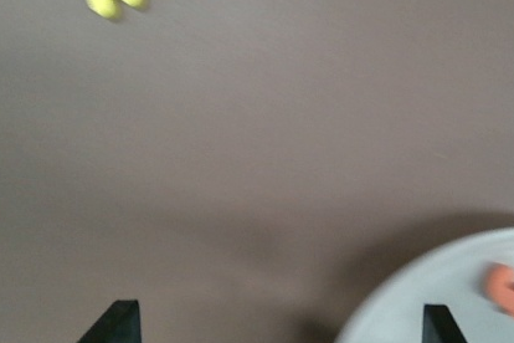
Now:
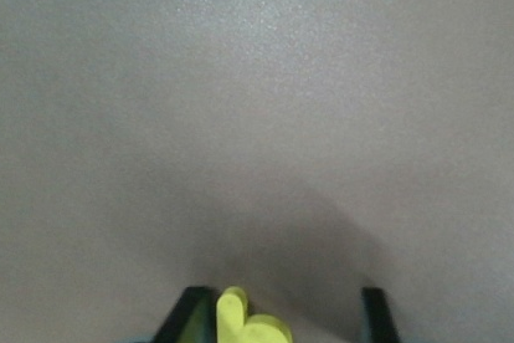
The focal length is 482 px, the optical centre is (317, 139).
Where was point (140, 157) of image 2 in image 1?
out of view
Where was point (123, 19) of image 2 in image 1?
out of view
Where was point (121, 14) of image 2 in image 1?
out of view
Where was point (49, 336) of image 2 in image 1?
out of view
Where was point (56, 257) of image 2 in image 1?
out of view
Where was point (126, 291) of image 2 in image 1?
out of view
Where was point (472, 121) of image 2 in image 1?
out of view
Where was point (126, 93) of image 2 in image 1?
out of view
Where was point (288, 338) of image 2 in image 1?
out of view
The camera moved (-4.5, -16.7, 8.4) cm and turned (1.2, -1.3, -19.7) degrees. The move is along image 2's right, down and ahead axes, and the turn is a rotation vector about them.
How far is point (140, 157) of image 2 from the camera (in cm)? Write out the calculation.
In image 1: out of view, so can't triangulate
Estimated depth ≈ 15.9 cm
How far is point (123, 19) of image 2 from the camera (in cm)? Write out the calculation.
In image 1: out of view, so can't triangulate
Estimated depth ≈ 15.8 cm
